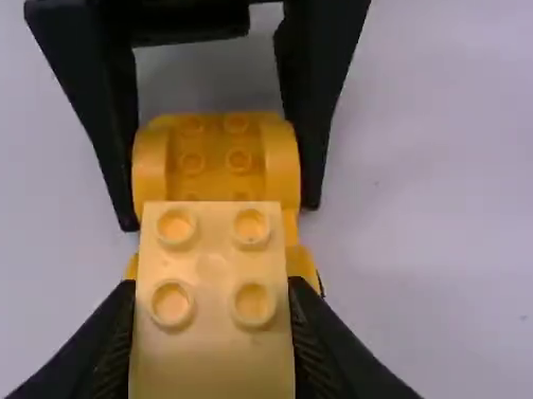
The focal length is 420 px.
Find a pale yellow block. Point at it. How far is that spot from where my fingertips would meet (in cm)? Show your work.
Where the fingertips would meet: at (216, 302), depth ≈ 9.5 cm
Pale yellow block: at (213, 336), depth ≈ 8.0 cm
Ahead = object depth − fingertip depth = 8.0 − 9.5 = -1.5 cm
Right of the fingertips ≈ -0.1 cm
Down from the fingertips ≈ 0.1 cm
Distance = √(ahead² + right² + down²) = √((-1.5)² + (-0.1)² + 0.1²) = 1.5 cm
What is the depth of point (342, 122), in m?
0.177
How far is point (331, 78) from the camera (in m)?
0.126
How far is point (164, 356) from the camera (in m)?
0.079
